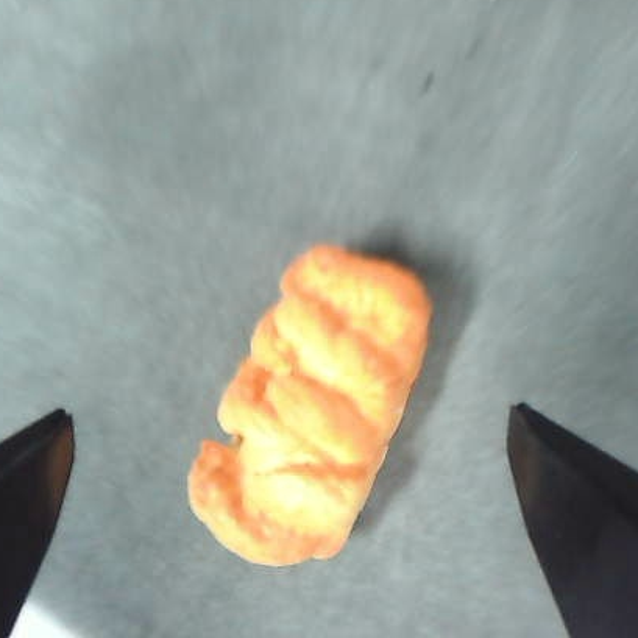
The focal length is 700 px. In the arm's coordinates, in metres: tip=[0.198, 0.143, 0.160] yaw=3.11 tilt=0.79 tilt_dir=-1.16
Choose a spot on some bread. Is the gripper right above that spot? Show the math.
Bread: pixel (311, 411)
Spot straight below the gripper: (448, 466)
Gap right in the image ≈ -0.035 m
Gap up in the image ≈ 0.015 m
Image right, in the arm's axes = (cos(yaw), sin(yaw)) = (cos(3.11), sin(3.11)) = (-1.000, 0.032)
Image up, in the arm's axes = (-sin(yaw), cos(yaw)) = (-0.032, -1.000)
Move = gap right × image right + gap up × image up = -0.035 × (-1.000, 0.032) + 0.015 × (-0.032, -1.000) = (0.035, -0.016) m
Target = tip + move = (0.198, 0.143) + (0.035, -0.016) = (0.233, 0.127) m
Distance to move = √(0.035² + (-0.016)²) = 0.038 m
Lined up (within 0.02 m)? 0.038 ≥ 0.02, so no
